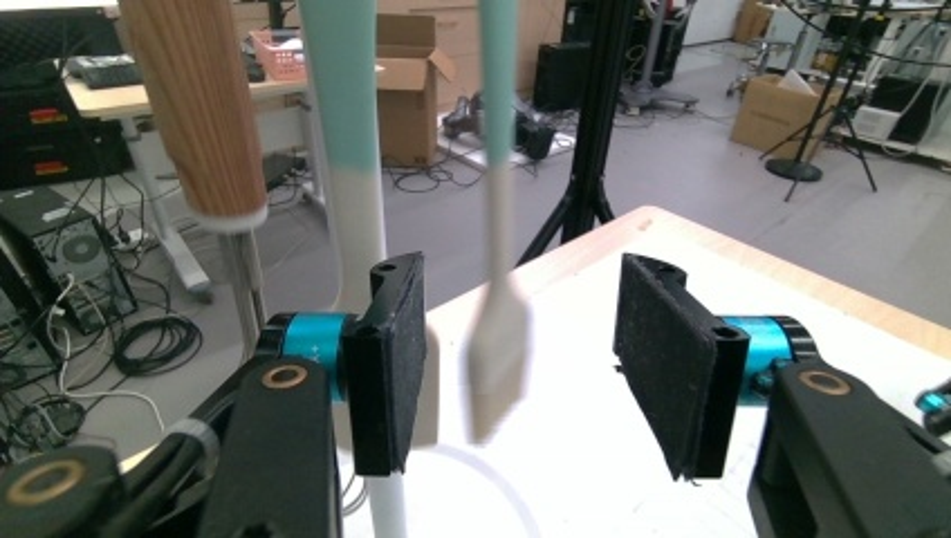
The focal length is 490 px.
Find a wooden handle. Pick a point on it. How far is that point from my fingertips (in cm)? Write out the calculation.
Where the fingertips would meet: at (520, 295), depth ≈ 11.2 cm
Wooden handle: at (182, 43), depth ≈ 9.9 cm
Ahead = object depth - fingertip depth = 9.9 - 11.2 = -1.3 cm
Right of the fingertips ≈ -7.1 cm
Down from the fingertips ≈ -5.3 cm
Distance = sqrt(ahead^2 + right^2 + down^2) = sqrt((-1.3)^2 + (-7.1)^2 + (-5.3)^2) = 9.0 cm
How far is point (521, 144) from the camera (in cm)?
250.5
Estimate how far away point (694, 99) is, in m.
3.485
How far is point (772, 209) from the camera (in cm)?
219.8
